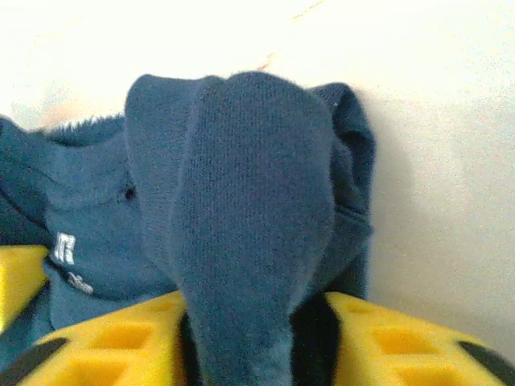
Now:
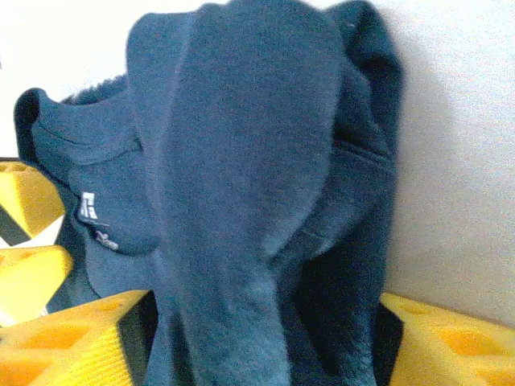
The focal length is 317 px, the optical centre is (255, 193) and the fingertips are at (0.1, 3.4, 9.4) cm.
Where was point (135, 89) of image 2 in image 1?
[135, 147]
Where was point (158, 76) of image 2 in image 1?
[160, 139]
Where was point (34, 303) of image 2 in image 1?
out of view
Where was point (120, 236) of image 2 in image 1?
[97, 279]
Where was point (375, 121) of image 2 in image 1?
[356, 185]
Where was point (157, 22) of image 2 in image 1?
[156, 85]
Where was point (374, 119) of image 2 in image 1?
[355, 184]
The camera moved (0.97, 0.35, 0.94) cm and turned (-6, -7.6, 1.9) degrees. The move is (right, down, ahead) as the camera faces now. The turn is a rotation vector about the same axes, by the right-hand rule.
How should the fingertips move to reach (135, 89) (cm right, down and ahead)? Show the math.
In image 1: (135, 147)
Lens distortion: small
Corrected for the turn = (135, 147) rotated by (6, 7.6, -1.9) degrees = (177, 118)
Shift in x = 177 - 135 = 42 px
Pixels from centre = 177 - 255 = -78 px
Depth = (focal length × move right - pixels from centre × move ahead) / shift = (317 × 0.97 - (-78) × 0.94) / 42 = (307.49 - (-73.32)) / 42 = 380.81 / 42 = 9.1 cm
Right of the camera = (x - centre x) × depth / focal length = (135 - 255) × 9.1 / 317 = -3.4 cm
Down from the camera = (y - centre y) × depth / focal length = (89 - 193) × 9.1 / 317 = -3.0 cm
From the fingertips = (right, down, depth) - fingertips = (-3.4, -3.0, 9.1) - (0.1, 3.4, 9.4) = (-3.5, -6.4, -0.3) cm
Between the fingers? no
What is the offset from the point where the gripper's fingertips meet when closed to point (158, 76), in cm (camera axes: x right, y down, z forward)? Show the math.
In image 1: (160, 139)
Lens distortion: small
Corrected for the turn = (160, 139) rotated by (6, 7.6, -1.9) degrees = (200, 109)
Shift in x = 200 - 158 = 42 px
Pixels from centre = 200 - 255 = -55 px
Depth = (focal length × move right - pixels from centre × move ahead) / shift = (317 × 0.97 - (-55) × 0.94) / 42 = (307.49 - (-51.7)) / 42 = 359.19 / 42 = 8.6 cm
Right of the camera = (x - centre x) × depth / focal length = (158 - 255) × 8.6 / 317 = -2.6 cm
Down from the camera = (y - centre y) × depth / focal length = (76 - 193) × 8.6 / 317 = -3.2 cm
From the fingertips = (right, down, depth) - fingertips = (-2.6, -3.2, 8.6) - (0.1, 3.4, 9.4) = (-2.7, -6.6, -0.8) cm
Between the fingers? no
